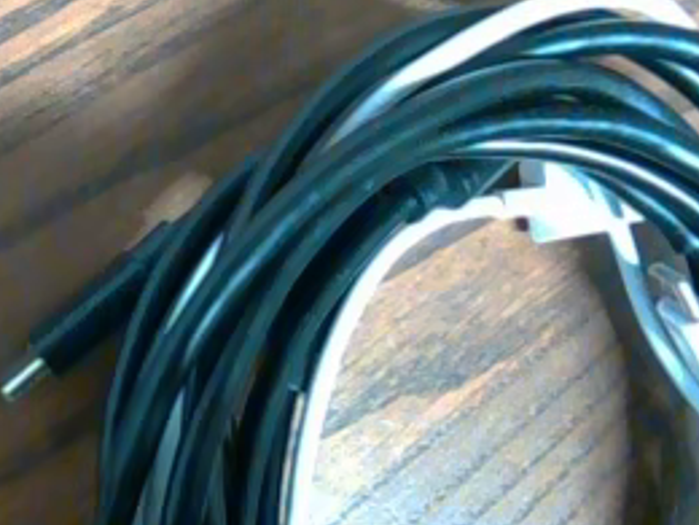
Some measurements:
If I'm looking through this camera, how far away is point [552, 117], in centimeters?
12.4
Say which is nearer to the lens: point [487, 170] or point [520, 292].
point [487, 170]
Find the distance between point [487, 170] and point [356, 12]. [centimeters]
3.8
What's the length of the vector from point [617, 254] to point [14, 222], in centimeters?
9.9
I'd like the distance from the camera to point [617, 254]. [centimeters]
15.8
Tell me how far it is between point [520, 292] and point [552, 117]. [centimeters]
3.7
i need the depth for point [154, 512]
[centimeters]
10.1
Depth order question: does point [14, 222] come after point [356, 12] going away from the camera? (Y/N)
N
